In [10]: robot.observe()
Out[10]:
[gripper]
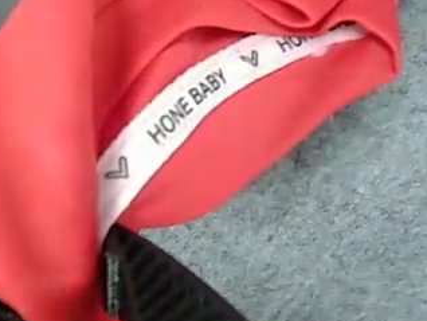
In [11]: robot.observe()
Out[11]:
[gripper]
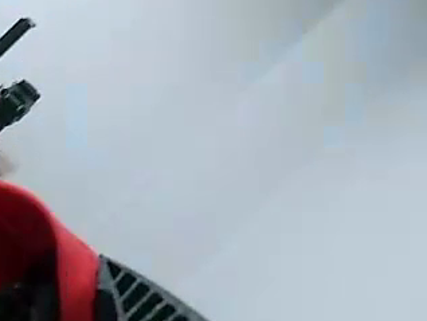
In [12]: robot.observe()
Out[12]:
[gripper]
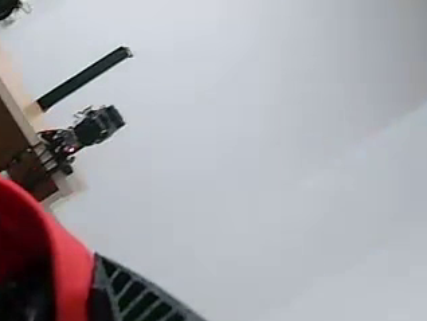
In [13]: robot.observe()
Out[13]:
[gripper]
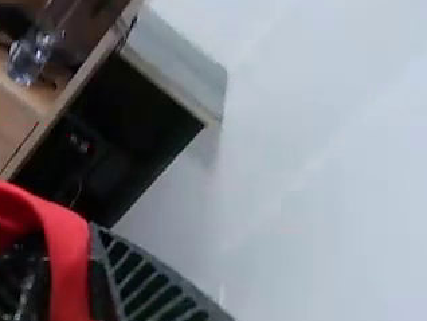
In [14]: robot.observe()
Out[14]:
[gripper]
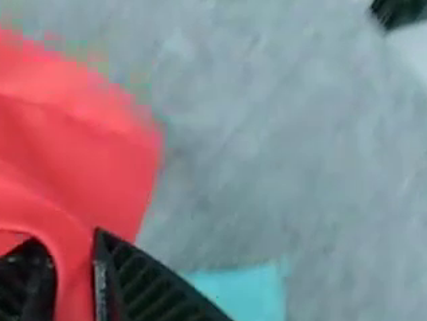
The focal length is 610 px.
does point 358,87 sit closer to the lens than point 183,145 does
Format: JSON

{"result": false}

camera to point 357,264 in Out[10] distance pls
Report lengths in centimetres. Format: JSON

{"result_cm": 24.8}

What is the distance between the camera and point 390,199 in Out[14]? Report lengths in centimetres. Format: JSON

{"result_cm": 39.1}

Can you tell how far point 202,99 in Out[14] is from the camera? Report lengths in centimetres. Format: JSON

{"result_cm": 32.6}

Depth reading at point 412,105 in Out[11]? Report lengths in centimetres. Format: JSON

{"result_cm": 146.1}

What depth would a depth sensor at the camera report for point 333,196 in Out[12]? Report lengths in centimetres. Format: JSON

{"result_cm": 192.6}

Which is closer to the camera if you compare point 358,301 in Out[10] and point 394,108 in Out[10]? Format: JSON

{"result": "point 394,108 in Out[10]"}

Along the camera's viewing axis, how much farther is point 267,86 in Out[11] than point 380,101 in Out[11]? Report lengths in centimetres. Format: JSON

{"result_cm": 31.1}

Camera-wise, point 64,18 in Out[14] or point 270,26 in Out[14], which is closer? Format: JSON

{"result": "point 64,18 in Out[14]"}

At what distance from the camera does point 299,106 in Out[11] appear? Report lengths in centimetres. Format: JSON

{"result_cm": 174.7}

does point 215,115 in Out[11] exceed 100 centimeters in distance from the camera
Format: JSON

{"result": true}

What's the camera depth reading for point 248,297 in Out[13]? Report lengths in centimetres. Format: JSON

{"result_cm": 125.5}

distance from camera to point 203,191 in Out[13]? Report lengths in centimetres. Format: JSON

{"result_cm": 156.8}

